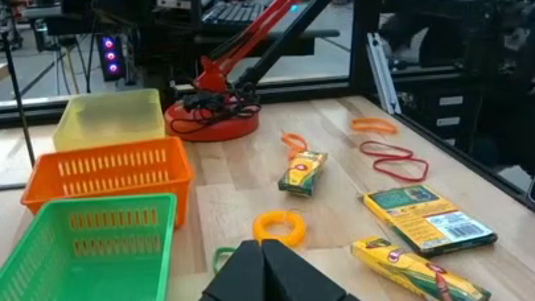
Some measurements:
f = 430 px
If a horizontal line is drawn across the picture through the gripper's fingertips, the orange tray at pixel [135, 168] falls above it.
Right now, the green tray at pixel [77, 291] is 10.9 inches from the gripper tips.
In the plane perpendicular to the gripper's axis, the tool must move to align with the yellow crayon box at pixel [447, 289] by 5.7 inches to the right and 4.5 inches down.
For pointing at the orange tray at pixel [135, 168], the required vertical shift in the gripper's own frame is down.
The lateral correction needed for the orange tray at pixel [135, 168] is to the left.
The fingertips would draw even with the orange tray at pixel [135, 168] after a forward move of 14.1 inches.
